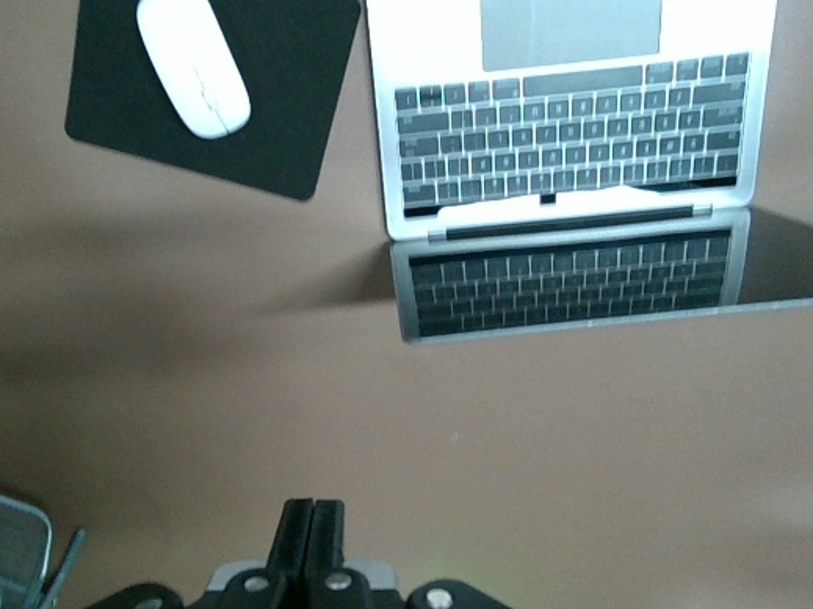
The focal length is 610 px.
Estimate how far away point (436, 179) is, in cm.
49.2
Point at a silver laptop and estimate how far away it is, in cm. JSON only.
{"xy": [570, 80], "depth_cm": 46.4}
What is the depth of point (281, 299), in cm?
53.4
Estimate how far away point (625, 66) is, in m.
0.46
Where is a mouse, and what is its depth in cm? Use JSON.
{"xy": [187, 47], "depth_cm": 44.5}
